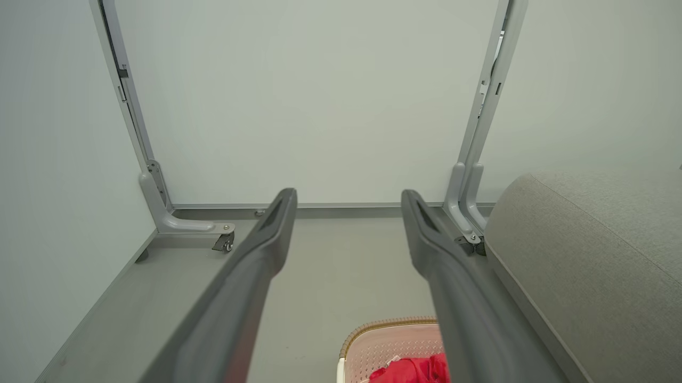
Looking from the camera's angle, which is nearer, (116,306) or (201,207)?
(116,306)

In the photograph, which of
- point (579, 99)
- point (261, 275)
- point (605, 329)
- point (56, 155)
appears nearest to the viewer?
point (261, 275)

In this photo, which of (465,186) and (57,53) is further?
(465,186)

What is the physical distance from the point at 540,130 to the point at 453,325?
1.019 m

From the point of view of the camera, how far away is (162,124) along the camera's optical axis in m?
0.716

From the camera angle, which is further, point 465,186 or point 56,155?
point 465,186

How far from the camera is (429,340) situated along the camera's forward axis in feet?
1.540

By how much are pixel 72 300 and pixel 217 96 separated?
54.3 centimetres

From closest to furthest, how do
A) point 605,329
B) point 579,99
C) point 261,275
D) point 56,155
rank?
point 261,275 < point 605,329 < point 56,155 < point 579,99

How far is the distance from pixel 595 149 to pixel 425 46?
2.468ft

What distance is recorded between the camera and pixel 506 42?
27.75 inches

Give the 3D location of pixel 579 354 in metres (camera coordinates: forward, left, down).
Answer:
(0.422, -0.413, 0.297)

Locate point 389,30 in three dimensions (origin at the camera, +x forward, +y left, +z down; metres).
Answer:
(0.663, -0.124, -0.395)

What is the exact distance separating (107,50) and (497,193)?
119.8cm

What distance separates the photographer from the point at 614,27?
0.700 meters

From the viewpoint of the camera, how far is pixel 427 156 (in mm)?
849

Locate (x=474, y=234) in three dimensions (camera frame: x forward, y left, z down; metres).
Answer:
(0.806, -0.415, 0.158)

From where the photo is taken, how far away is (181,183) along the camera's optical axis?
80.8 cm

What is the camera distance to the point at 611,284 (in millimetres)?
385

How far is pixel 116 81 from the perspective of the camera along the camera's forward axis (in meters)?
0.557

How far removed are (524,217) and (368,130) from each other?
457 millimetres

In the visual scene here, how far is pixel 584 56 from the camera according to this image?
734 mm

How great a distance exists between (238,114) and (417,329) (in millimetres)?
674
